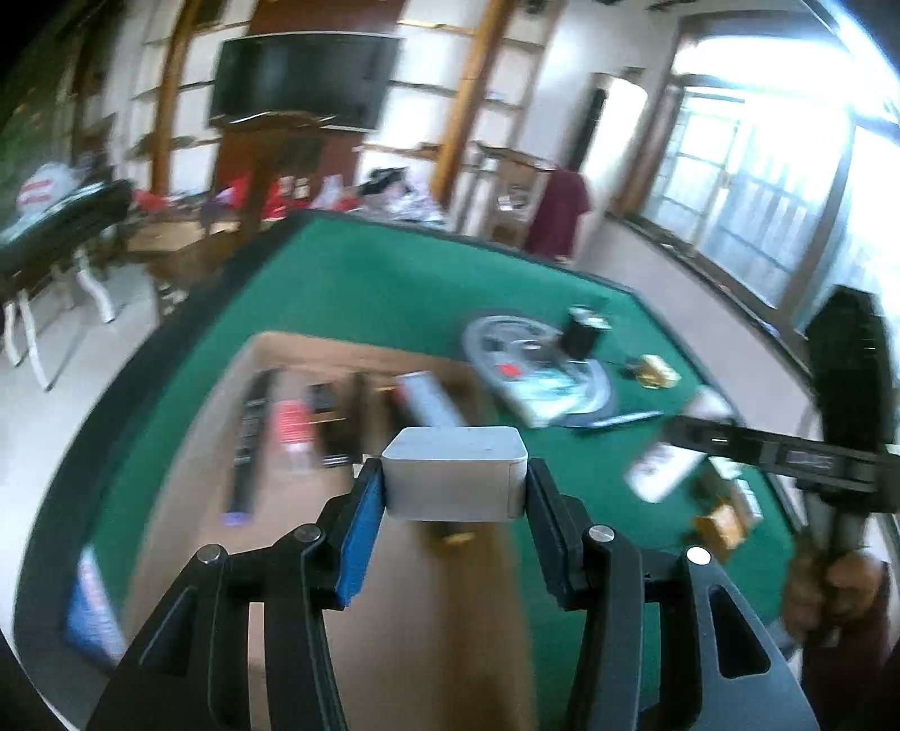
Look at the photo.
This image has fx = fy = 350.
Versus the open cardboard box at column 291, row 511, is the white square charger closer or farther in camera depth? Closer
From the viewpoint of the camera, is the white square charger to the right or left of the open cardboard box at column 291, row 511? Right
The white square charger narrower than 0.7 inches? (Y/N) N
